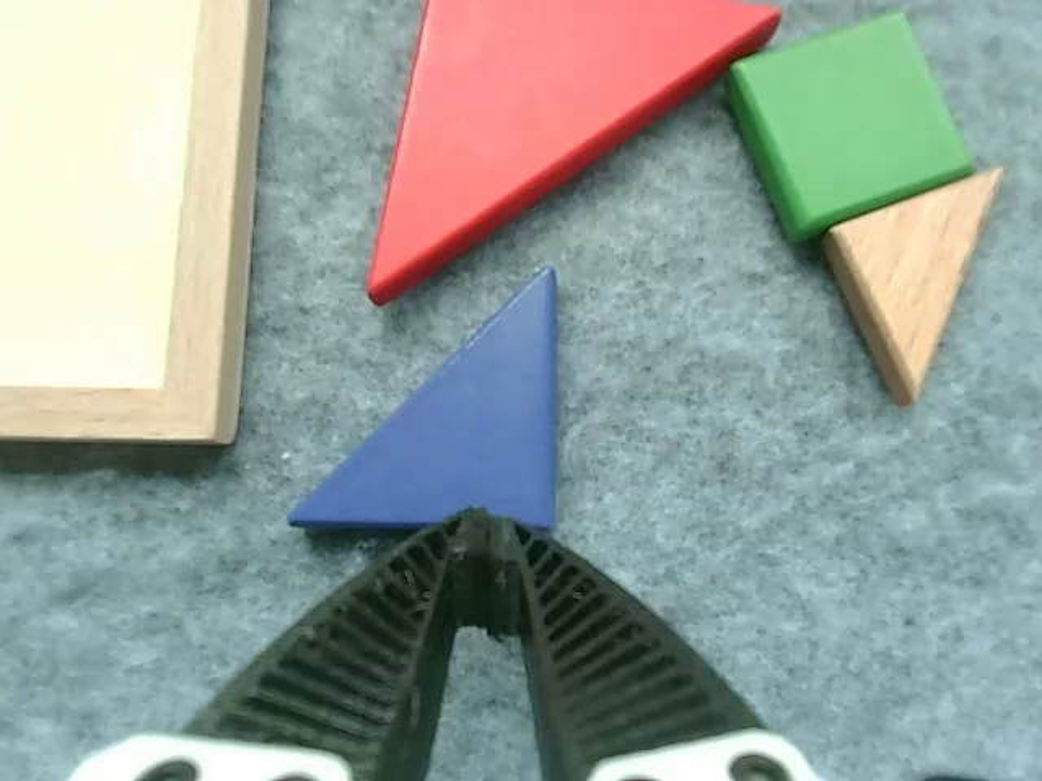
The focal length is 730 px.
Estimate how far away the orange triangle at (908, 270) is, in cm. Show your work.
True span ≈ 2.4 cm
Edge pixels: (826, 239), (957, 289)
Apparent span = √((957 − 826)² + (289 − 239)²) = 140 px
Distance = focal length × true span ÷ apparent span = 730 × 2.4 ÷ 140 = 12.5 cm
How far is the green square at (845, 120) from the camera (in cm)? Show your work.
True span ≈ 3.6 cm
Edge pixels: (754, 157), (936, 85)
Apparent span = √((936 − 754)² + (157 − 85)²) = 196 px
Distance = focal length × true span ÷ apparent span = 730 × 3.6 ÷ 196 = 13.4 cm
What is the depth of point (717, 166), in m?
0.14
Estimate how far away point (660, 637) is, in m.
0.09
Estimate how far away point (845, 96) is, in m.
0.14
